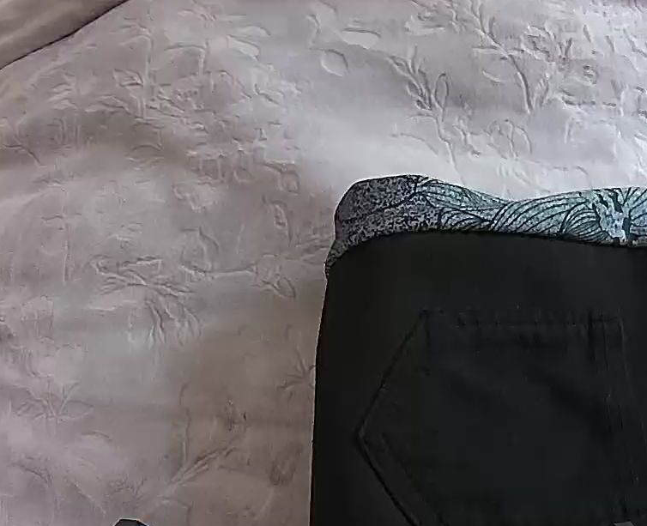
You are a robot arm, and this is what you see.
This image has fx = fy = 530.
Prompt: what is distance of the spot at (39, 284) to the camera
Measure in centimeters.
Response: 34.5 cm

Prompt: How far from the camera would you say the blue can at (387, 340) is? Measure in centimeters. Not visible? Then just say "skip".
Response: skip

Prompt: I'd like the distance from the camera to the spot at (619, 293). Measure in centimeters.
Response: 21.6 cm

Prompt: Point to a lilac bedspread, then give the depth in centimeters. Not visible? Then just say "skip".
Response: (165, 234), 34.0 cm

